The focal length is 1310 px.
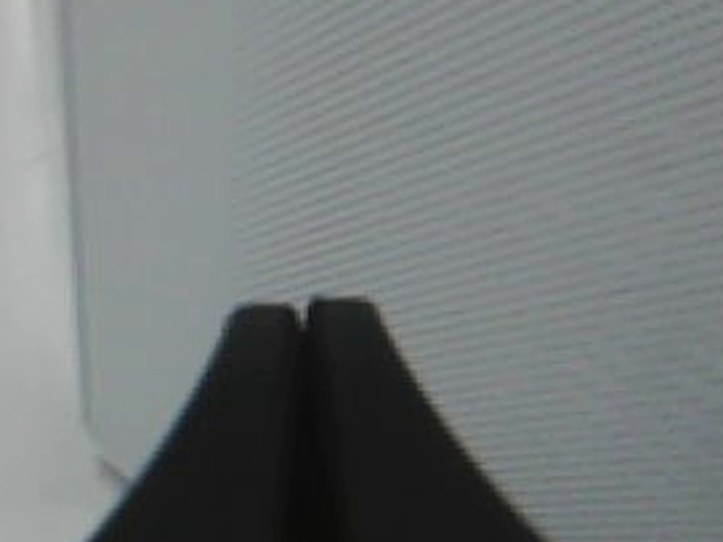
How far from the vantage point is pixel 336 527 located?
0.09 m

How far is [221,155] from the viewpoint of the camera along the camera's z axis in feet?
0.75

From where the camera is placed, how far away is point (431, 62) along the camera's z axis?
187mm

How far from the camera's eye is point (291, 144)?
8.55 inches

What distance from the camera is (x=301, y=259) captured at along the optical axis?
232 millimetres

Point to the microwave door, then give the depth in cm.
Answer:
(663, 30), 15.8 cm

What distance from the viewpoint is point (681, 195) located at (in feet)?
0.56

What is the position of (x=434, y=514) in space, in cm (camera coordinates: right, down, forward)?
(0.5, 1.5, 8.6)

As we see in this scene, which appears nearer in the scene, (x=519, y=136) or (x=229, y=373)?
(x=229, y=373)

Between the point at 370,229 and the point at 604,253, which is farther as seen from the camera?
the point at 370,229

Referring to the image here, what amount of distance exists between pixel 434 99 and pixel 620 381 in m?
0.05

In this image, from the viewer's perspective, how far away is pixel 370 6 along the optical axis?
0.621ft

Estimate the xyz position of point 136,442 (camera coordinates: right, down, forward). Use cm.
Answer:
(-5.2, 3.9, 31.2)

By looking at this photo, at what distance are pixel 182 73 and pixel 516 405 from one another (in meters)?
0.08

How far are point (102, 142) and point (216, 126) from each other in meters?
0.04

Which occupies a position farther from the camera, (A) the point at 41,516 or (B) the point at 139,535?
(A) the point at 41,516

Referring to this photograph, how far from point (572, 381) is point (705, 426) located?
0.070 feet

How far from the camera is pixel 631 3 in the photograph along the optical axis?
0.524 feet
